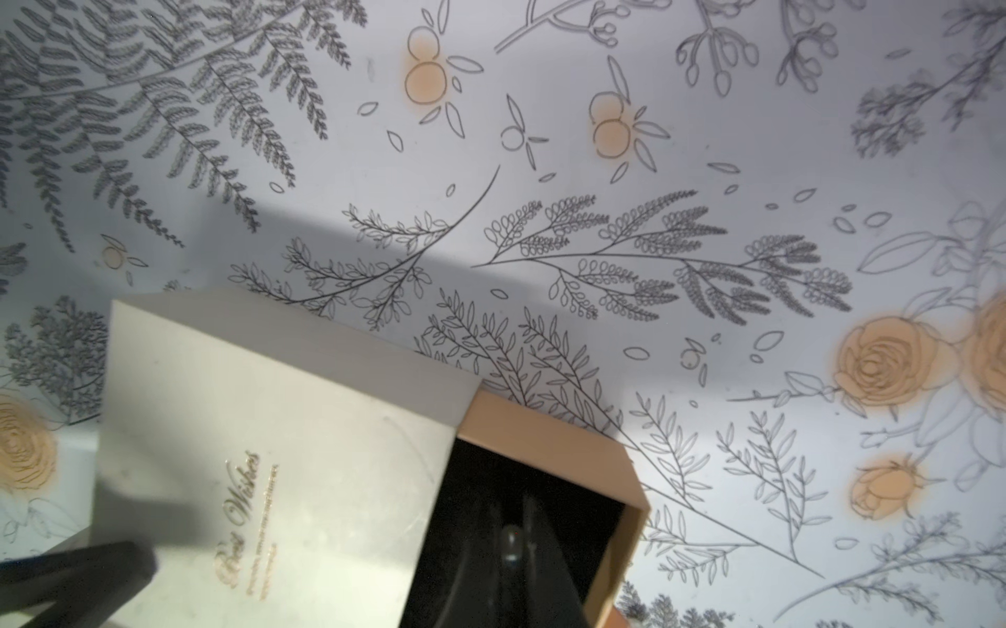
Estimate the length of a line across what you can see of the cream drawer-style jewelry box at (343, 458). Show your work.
Physical size ~ 14.8 cm
Endpoints: (98, 458), (627, 458)
Apparent size = 627 - 98 = 529 px
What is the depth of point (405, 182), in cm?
11.1
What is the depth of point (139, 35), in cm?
11.2
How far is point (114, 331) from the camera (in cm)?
8.9
